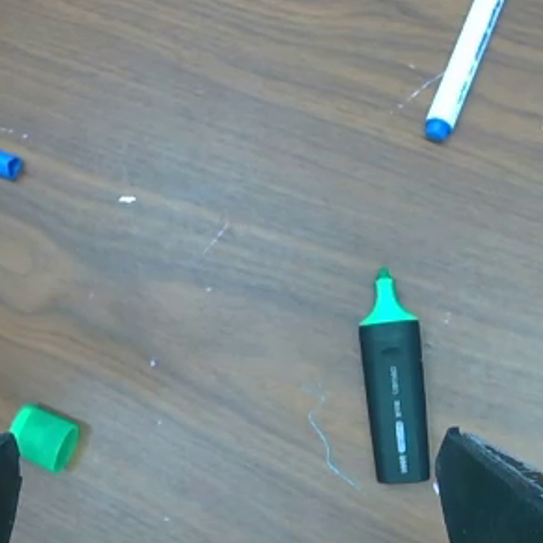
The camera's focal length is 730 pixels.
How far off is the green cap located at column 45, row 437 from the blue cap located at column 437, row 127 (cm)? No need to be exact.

24

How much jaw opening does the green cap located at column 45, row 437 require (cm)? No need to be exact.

3

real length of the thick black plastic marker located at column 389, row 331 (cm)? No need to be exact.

10

